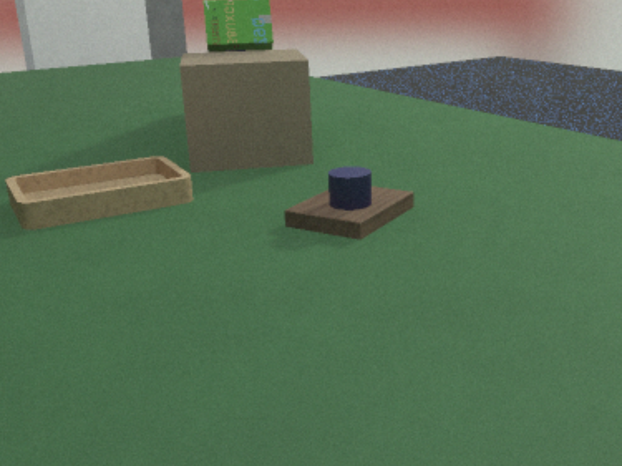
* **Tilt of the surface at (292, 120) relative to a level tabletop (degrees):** 90
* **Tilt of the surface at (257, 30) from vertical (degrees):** 26
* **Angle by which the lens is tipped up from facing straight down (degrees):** 70
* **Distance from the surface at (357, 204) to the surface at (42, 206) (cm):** 21.8
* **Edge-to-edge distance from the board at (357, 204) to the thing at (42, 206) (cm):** 10.0
